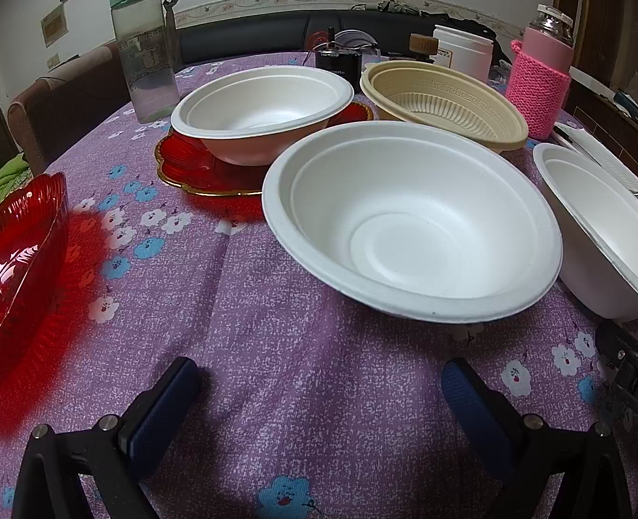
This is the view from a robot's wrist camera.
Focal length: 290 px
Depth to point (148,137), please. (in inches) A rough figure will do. 10in
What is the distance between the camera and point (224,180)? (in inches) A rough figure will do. 7in
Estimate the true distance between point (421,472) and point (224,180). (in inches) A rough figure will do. 8in
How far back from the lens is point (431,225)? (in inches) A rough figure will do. 6in
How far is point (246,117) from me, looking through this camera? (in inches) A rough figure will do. 9in
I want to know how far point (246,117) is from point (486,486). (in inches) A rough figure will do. 12in
